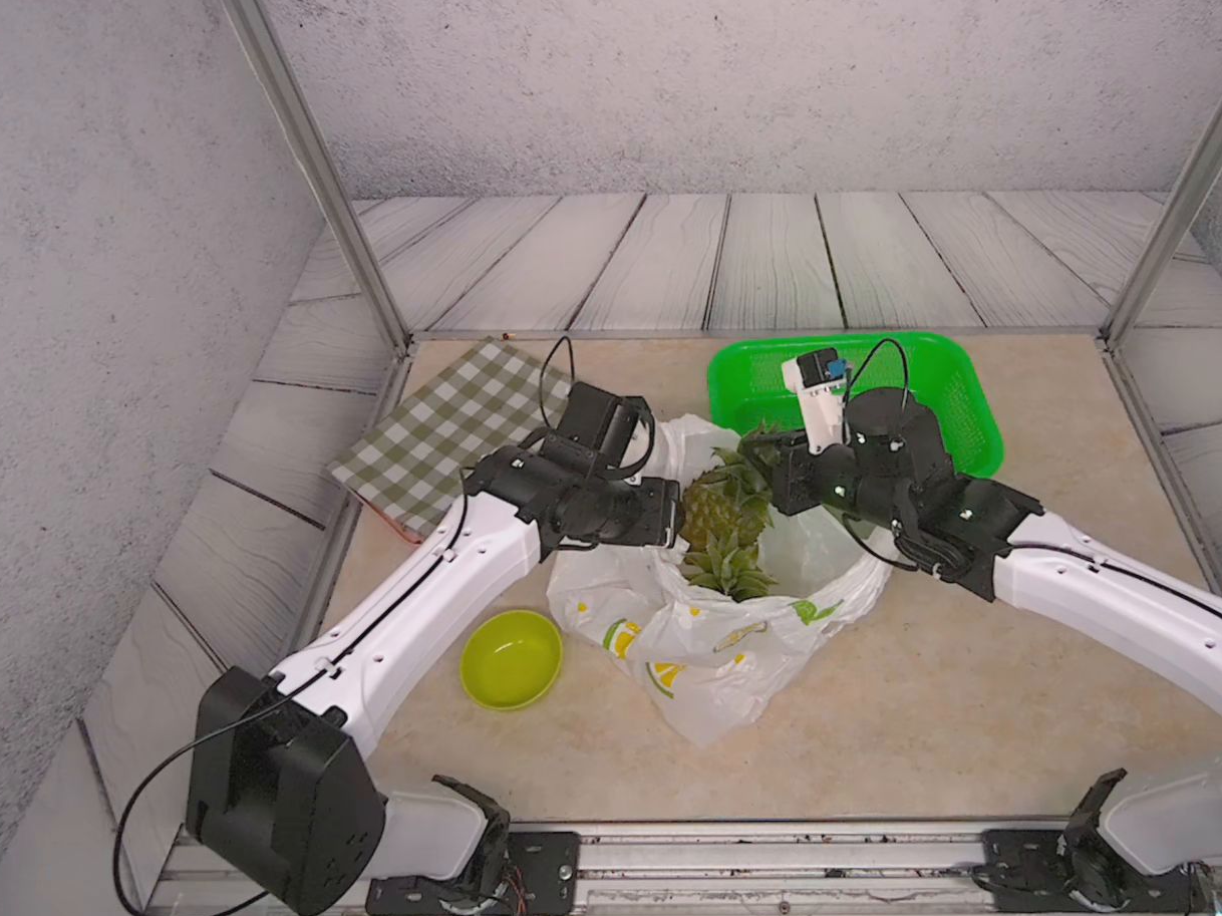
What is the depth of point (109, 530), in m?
0.676
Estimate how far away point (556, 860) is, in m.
0.749
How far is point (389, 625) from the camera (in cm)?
46.4
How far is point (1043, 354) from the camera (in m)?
1.222
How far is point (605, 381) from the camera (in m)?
1.175
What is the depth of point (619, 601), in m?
0.827
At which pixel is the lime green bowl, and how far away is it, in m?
(512, 661), 0.863 m
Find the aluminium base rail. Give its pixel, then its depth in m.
(1028, 869), 0.745 m
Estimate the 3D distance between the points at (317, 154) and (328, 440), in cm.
39.1
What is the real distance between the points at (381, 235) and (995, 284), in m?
0.952
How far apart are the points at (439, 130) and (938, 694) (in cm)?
93.8
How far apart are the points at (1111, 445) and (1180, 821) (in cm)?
62.9
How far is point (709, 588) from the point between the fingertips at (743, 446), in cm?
14.3
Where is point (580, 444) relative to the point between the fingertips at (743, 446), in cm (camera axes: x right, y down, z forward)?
-14.1, -1.3, -14.4
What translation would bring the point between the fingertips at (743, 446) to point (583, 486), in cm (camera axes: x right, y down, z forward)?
-13.2, 1.7, -17.6
